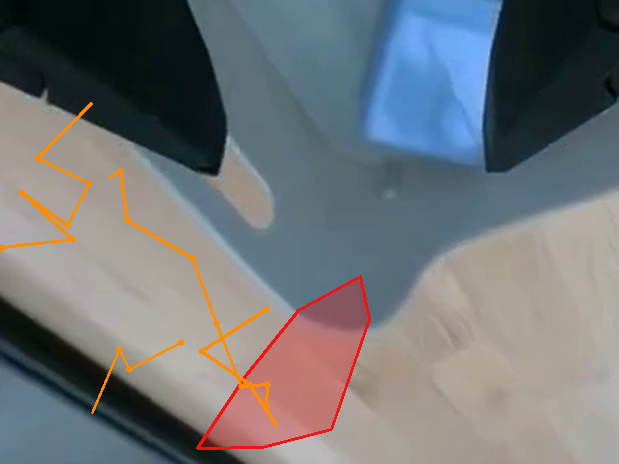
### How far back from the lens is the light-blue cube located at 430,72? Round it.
0.18 metres

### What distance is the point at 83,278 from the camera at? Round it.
0.31 metres

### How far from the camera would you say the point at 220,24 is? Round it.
0.19 metres

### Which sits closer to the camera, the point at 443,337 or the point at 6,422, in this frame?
The point at 443,337

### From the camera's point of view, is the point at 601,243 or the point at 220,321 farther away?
The point at 220,321

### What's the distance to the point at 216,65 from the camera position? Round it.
0.19 metres

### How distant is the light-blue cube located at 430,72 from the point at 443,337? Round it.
0.17 metres

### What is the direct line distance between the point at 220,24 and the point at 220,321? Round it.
0.17 metres

